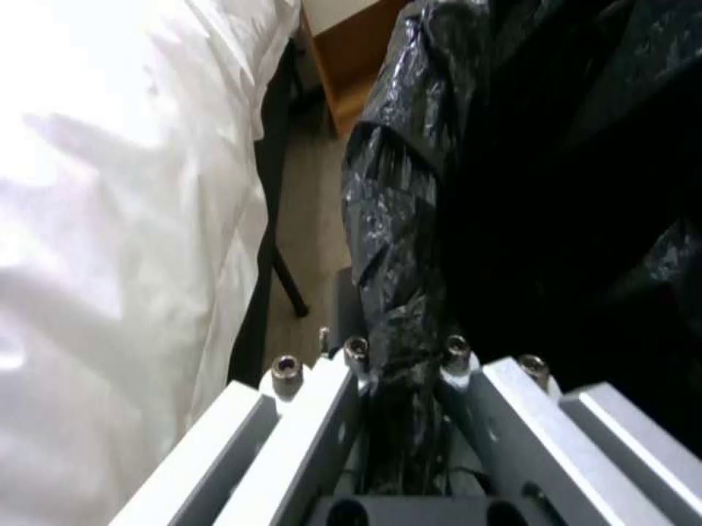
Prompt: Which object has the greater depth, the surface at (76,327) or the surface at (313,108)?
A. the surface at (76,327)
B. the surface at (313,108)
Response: B. the surface at (313,108)

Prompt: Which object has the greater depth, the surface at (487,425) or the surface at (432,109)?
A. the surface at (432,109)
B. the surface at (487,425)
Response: A. the surface at (432,109)

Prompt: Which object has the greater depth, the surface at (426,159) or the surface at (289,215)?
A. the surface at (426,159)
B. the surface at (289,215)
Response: B. the surface at (289,215)

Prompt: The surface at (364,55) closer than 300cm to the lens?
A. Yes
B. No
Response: A. Yes

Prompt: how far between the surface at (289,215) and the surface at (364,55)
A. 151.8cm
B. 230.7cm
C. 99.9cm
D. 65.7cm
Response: D. 65.7cm

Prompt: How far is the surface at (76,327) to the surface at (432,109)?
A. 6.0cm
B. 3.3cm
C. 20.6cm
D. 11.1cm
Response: C. 20.6cm

